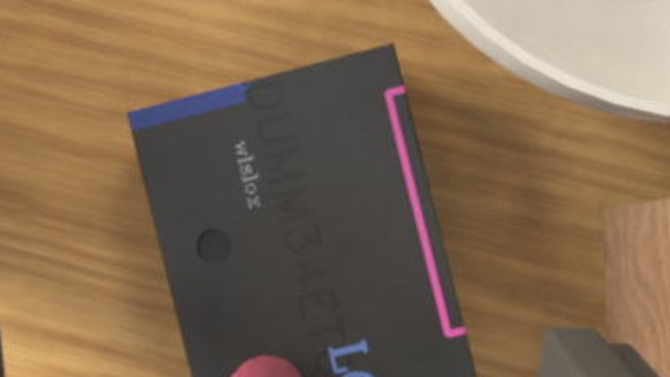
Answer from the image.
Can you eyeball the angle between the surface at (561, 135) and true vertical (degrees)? 90
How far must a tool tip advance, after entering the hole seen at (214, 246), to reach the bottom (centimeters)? 0.3
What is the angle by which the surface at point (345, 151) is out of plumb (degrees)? 90
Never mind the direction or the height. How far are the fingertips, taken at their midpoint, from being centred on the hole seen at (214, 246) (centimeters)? 2.8
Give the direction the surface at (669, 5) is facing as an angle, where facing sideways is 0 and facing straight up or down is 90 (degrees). 61
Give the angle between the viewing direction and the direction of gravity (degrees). 4
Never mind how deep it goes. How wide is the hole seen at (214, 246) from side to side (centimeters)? 0.8
